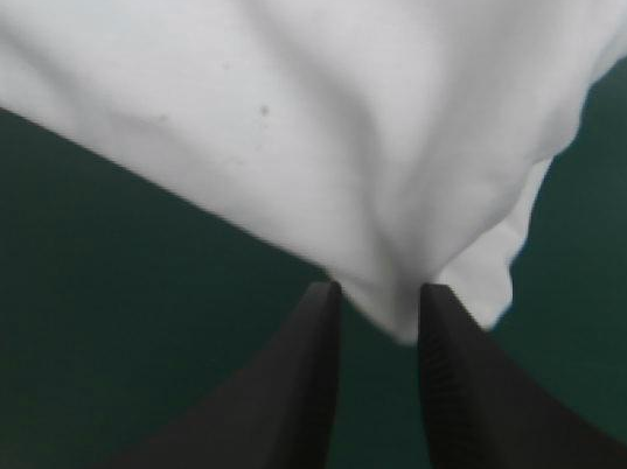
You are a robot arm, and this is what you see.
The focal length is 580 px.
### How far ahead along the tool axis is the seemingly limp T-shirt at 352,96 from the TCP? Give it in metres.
0.051m

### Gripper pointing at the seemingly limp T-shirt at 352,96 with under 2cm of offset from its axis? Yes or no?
No

